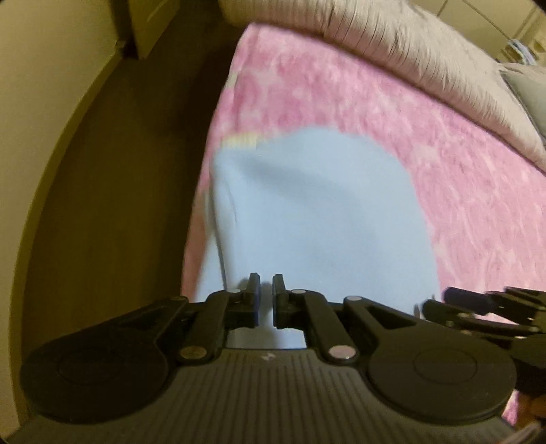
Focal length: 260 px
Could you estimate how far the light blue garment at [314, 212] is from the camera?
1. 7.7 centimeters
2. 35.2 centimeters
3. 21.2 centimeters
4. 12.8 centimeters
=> 3. 21.2 centimeters
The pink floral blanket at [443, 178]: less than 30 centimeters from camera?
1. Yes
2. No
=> 2. No
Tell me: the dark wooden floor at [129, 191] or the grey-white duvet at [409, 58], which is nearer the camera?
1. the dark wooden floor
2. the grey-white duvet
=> 2. the grey-white duvet
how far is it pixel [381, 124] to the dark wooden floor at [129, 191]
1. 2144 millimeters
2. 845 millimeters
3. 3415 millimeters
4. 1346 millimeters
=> 2. 845 millimeters
